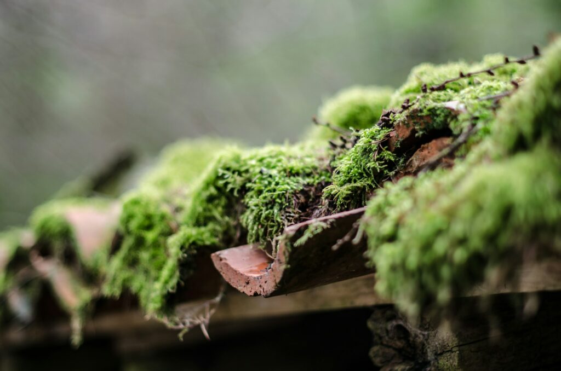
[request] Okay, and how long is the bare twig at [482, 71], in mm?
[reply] 120 millimetres
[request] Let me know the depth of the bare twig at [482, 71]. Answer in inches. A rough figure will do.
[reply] 21 inches
